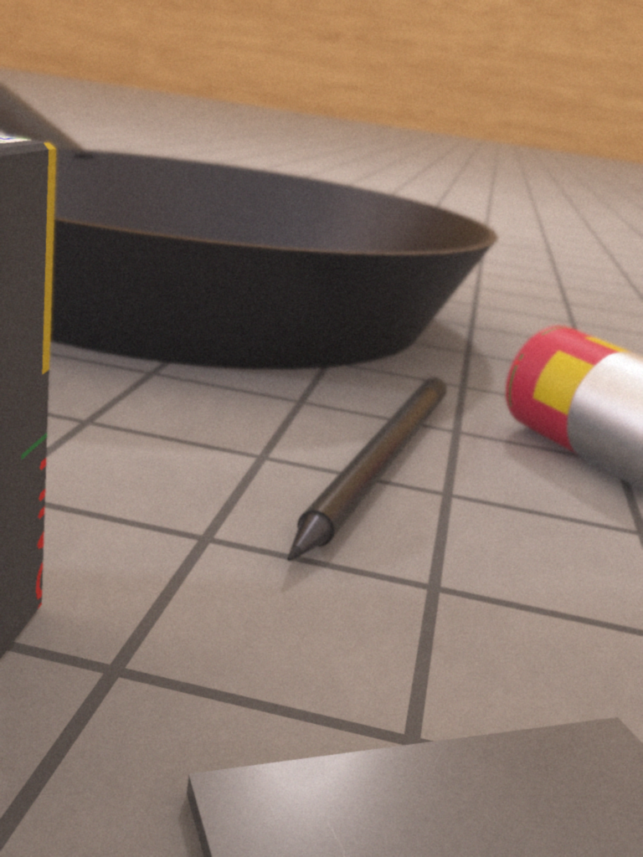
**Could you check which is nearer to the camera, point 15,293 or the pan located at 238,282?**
point 15,293

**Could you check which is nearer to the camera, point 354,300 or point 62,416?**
point 62,416

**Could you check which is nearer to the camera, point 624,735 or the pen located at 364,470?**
point 624,735

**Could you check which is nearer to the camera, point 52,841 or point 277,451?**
point 52,841

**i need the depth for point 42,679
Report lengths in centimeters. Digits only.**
14.0

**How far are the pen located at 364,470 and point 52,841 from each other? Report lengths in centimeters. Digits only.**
11.9

